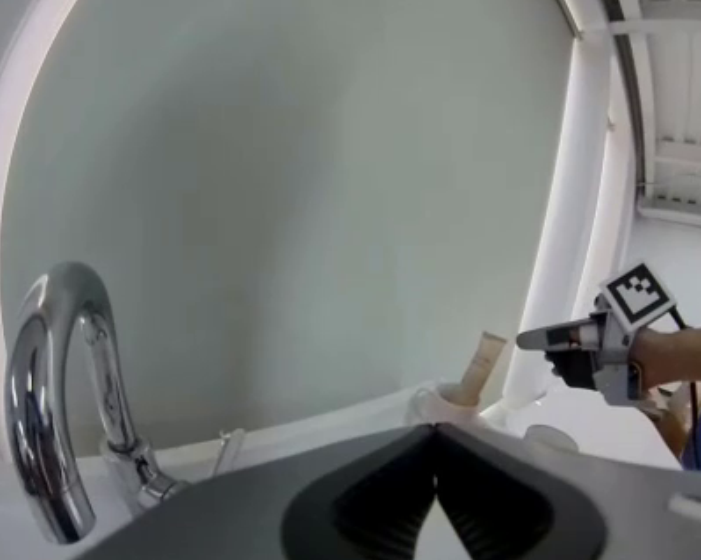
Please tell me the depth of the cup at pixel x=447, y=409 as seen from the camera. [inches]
14.2 inches
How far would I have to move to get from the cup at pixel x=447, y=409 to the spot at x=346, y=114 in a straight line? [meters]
0.528 meters
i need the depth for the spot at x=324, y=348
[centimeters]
51.0 centimeters
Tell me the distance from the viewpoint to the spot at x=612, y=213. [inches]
54.9 inches
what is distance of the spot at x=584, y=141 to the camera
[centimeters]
88.1 centimeters
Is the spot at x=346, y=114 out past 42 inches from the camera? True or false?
False
